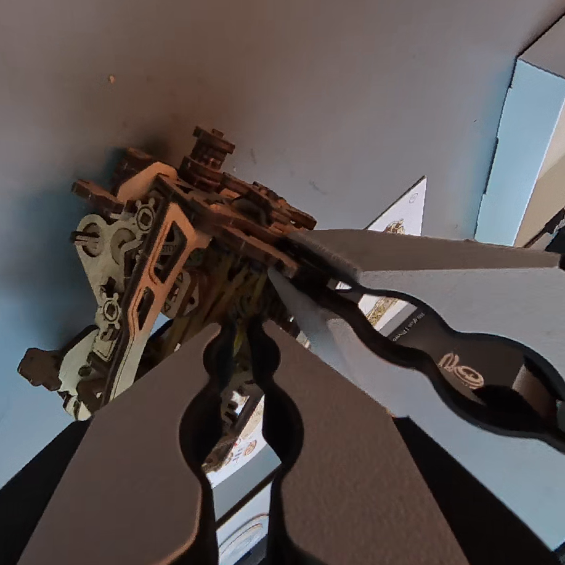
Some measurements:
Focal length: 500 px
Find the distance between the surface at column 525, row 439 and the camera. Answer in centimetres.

11.8 centimetres from the camera.

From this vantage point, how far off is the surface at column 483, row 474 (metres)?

The depth is 0.121 metres.

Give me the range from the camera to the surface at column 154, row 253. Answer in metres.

Approximately 0.126 metres.

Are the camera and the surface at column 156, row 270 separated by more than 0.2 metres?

no

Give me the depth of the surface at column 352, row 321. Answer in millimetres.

129 millimetres.

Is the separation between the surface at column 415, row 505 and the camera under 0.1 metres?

yes

